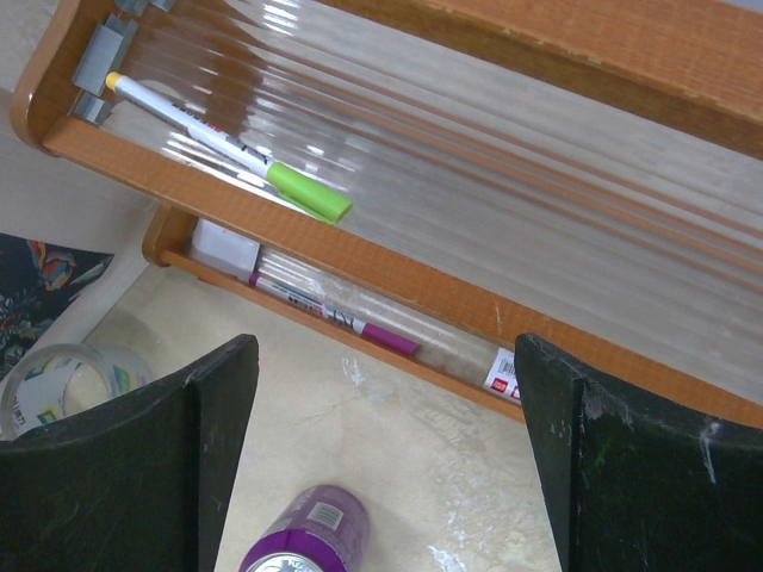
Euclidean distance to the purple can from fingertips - 17.2 cm.
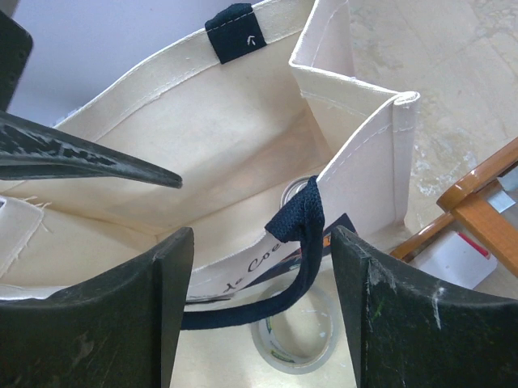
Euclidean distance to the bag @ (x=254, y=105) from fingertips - 17.4 cm.
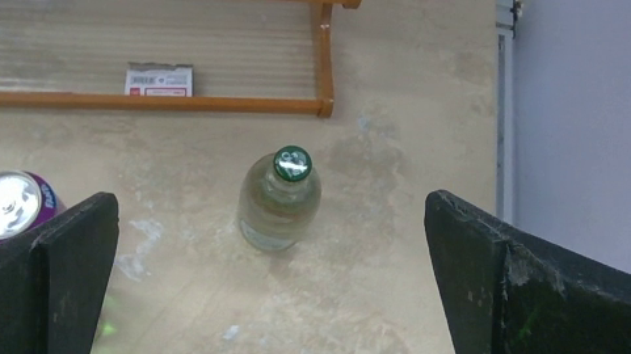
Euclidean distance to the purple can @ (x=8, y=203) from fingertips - 30.8 cm.
